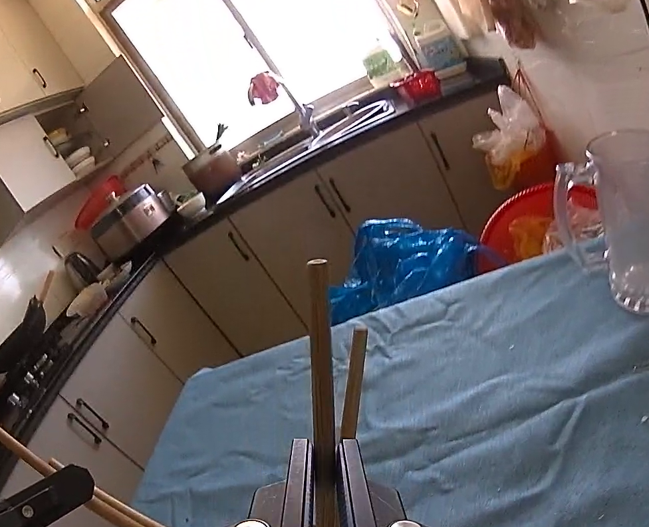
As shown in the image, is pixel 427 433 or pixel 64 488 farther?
pixel 427 433

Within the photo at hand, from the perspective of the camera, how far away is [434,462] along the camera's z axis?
0.949ft

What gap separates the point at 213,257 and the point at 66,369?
722mm

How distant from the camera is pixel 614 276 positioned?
32.0 centimetres

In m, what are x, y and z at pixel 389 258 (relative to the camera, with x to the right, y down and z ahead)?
(0.130, -0.012, 0.819)

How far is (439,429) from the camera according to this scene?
313 mm

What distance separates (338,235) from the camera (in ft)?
4.765

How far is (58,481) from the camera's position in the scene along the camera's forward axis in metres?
0.128

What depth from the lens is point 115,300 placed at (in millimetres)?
1269

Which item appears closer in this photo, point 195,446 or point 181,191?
point 195,446

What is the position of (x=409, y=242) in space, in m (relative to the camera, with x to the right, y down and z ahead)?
(0.164, -0.044, 0.785)

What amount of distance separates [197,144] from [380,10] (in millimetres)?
1099

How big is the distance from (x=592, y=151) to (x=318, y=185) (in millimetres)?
1127

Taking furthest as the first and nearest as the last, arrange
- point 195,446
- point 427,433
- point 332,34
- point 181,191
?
1. point 181,191
2. point 332,34
3. point 195,446
4. point 427,433

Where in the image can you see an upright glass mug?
(638,224)

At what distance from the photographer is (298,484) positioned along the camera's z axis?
89mm

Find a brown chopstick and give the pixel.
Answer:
[320, 363]

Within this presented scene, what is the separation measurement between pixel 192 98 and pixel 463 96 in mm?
1323

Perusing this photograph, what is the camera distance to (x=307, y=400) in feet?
1.414
